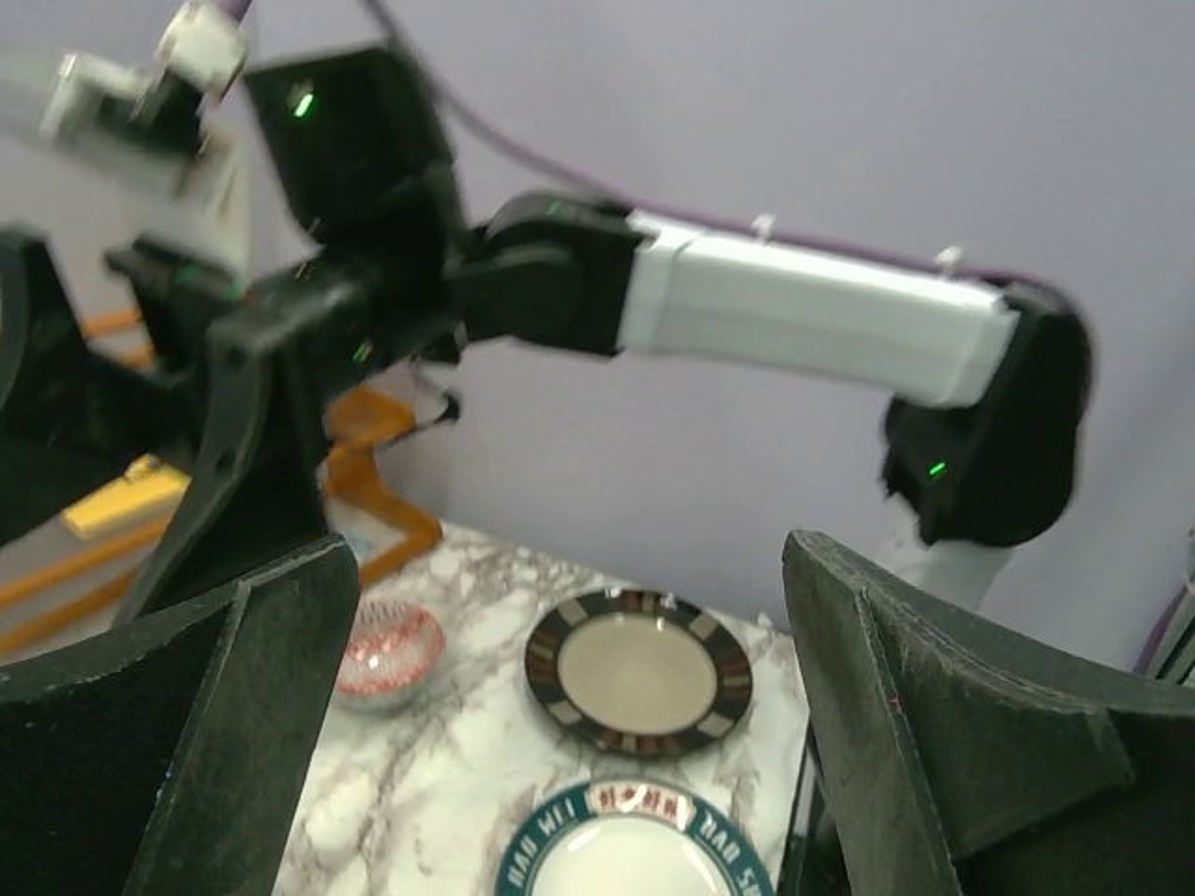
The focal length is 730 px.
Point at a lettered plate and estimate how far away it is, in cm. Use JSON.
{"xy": [617, 835], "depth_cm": 57.0}
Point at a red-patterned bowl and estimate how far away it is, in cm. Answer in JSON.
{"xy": [396, 643], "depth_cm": 71.1}
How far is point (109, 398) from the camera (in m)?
0.28
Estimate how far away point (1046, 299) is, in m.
0.33
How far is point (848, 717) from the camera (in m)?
0.11
